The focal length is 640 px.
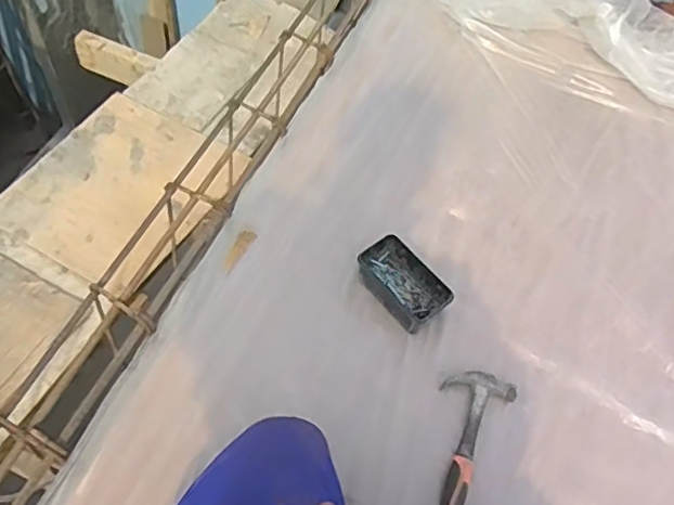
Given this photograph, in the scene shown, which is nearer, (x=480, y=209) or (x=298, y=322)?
(x=298, y=322)

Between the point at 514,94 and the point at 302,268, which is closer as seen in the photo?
the point at 302,268

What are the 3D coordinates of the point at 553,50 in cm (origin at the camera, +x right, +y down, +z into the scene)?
(43.6, -40.8, 130.0)

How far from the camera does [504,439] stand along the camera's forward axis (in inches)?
34.78

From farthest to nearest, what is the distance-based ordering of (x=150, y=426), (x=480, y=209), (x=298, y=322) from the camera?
(x=480, y=209)
(x=298, y=322)
(x=150, y=426)

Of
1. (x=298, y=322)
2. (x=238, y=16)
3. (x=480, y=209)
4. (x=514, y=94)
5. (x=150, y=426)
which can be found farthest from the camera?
(x=238, y=16)

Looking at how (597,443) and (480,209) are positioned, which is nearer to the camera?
(597,443)

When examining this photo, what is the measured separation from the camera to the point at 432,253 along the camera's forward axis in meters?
1.04

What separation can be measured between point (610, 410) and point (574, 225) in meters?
0.32

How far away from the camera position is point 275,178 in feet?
3.57

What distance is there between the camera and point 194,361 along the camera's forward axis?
2.978 ft

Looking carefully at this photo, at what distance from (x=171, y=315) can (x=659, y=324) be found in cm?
74.5

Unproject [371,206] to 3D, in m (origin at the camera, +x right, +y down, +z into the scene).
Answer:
(0.056, -0.076, 1.062)

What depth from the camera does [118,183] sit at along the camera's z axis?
1510 mm

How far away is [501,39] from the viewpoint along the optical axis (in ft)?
4.21

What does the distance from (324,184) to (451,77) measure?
0.37 meters

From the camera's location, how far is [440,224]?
1.07m

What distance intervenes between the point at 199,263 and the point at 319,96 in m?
0.40

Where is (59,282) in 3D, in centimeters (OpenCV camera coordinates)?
(-59.2, 6.4, 137.2)

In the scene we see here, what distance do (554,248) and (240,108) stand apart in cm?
60.6

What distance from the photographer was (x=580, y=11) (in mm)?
1300

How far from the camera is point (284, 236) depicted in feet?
3.36

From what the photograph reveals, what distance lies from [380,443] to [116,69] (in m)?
1.46
